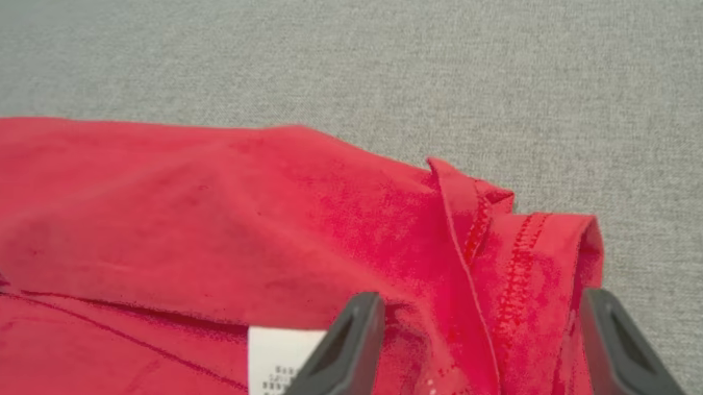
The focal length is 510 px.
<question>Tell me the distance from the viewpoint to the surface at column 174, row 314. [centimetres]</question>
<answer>Around 17.2 centimetres.</answer>
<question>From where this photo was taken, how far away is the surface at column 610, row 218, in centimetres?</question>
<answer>Around 15.5 centimetres.</answer>
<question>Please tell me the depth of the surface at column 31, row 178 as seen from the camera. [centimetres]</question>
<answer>Around 23.5 centimetres.</answer>
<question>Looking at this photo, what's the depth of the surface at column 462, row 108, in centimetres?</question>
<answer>Around 20.7 centimetres.</answer>
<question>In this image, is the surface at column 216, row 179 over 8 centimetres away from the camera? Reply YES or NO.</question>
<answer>YES.</answer>
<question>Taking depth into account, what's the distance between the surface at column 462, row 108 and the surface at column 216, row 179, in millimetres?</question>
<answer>Around 96 millimetres.</answer>
